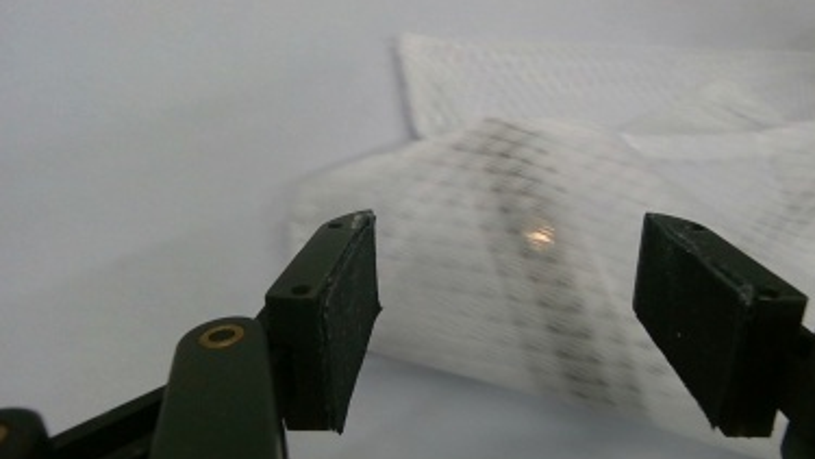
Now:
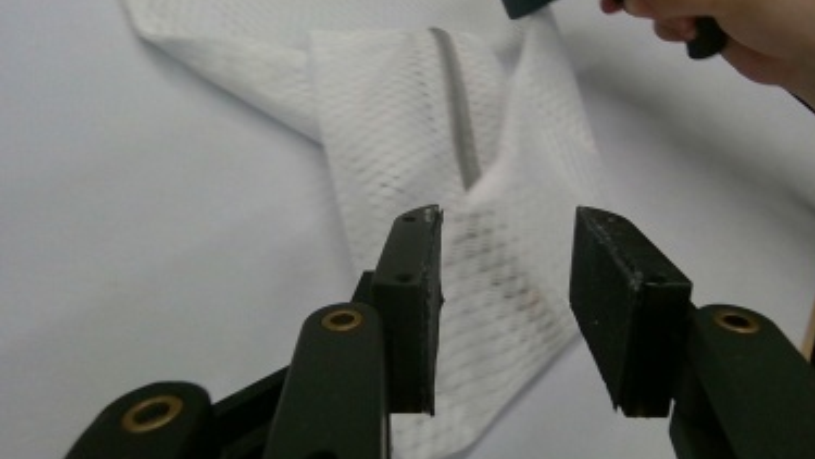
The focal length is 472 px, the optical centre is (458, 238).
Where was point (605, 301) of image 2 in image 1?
on the gripper
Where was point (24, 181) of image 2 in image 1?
[465, 250]
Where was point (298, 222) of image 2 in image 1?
hidden
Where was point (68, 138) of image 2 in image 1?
[493, 201]
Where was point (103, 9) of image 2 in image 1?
[501, 50]
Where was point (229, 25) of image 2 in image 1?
[612, 69]
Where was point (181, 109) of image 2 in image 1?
[584, 173]
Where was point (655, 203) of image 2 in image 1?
out of view
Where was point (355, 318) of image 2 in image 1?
on the gripper
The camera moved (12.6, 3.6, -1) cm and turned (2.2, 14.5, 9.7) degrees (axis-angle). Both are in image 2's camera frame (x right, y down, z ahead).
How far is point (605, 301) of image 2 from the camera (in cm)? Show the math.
In image 1: it moves with the camera, so can't triangulate
Estimated depth ≈ 8.9 cm
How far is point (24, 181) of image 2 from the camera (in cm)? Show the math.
In image 1: (465, 250)
Lens distortion: small
With the camera's turn undone = (465, 250) rotated by (-2.2, -14.5, -9.7) degrees = (347, 278)
Disparity in x = 347 - 24 = 323 px
Pixels from centre = 347 - 458 = -111 px
Depth = (focal length · move right - pixels from centre · move ahead) / disparity = (472 · 12.6 - (-111) · (-1)) / 323 = (5947.2 - 111) / 323 = 5836.2 / 323 = 18.1 cm
